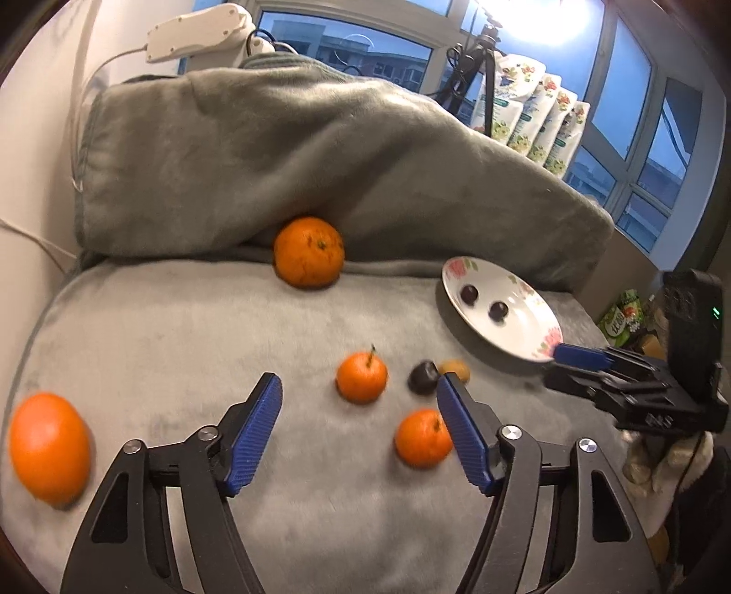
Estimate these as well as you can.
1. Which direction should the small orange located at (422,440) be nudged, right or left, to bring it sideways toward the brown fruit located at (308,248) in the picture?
Left
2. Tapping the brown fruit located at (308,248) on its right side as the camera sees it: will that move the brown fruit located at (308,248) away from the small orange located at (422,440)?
Yes
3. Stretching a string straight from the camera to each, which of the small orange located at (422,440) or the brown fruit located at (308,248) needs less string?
The small orange
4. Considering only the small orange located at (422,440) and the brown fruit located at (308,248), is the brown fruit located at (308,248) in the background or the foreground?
The background
